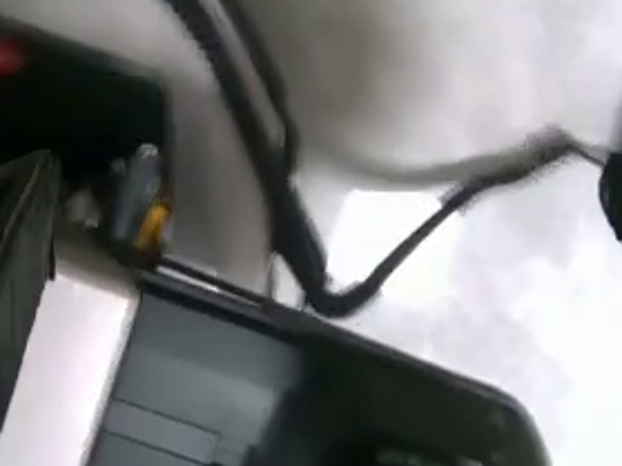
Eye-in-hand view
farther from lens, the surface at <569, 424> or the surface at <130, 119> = the surface at <569, 424>
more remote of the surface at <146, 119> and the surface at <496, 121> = the surface at <496, 121>
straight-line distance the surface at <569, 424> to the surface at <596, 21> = 459 millimetres
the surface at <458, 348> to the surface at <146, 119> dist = 481 millimetres
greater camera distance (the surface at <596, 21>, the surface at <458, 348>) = the surface at <458, 348>
